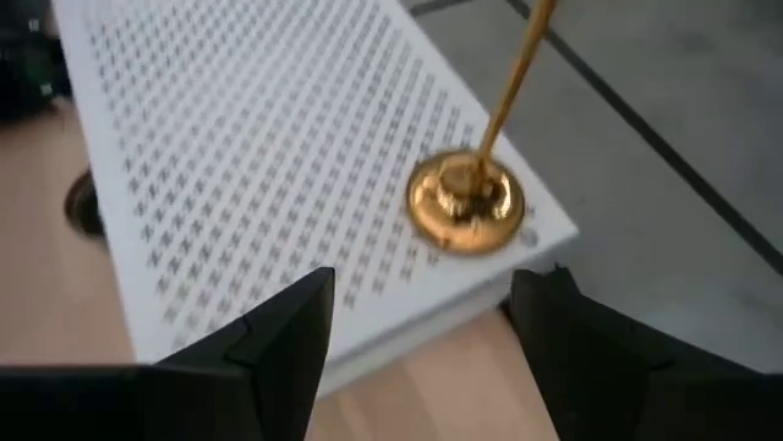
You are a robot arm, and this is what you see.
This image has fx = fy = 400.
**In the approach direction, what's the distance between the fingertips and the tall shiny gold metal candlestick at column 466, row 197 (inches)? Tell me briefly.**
Approx. 4.1 inches.

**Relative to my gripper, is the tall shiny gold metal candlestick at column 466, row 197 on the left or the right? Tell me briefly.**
Right for the tall shiny gold metal candlestick at column 466, row 197.

